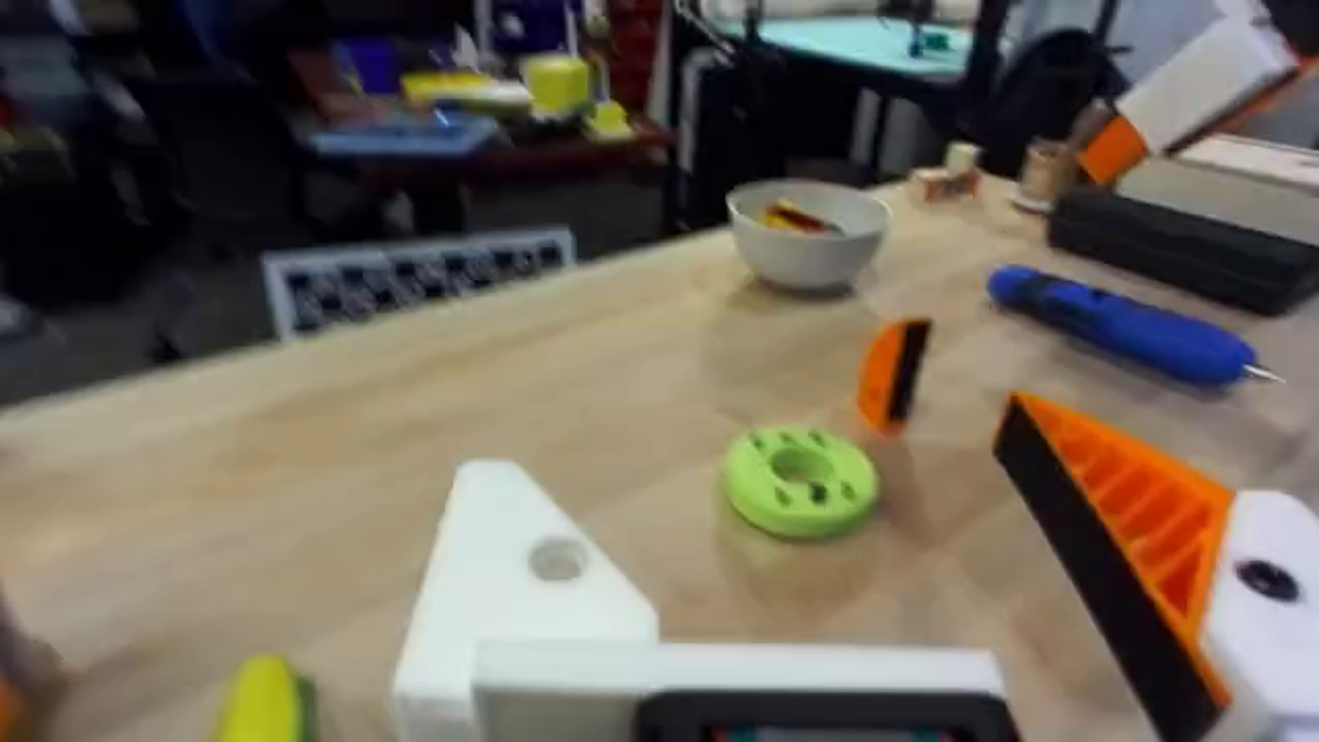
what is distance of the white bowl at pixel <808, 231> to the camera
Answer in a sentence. Along the camera's viewing axis, the white bowl at pixel <808, 231> is 71 cm out.
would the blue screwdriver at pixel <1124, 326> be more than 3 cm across Yes
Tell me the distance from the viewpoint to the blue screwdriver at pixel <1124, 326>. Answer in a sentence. In this image, the depth of the blue screwdriver at pixel <1124, 326> is roughly 59 cm.
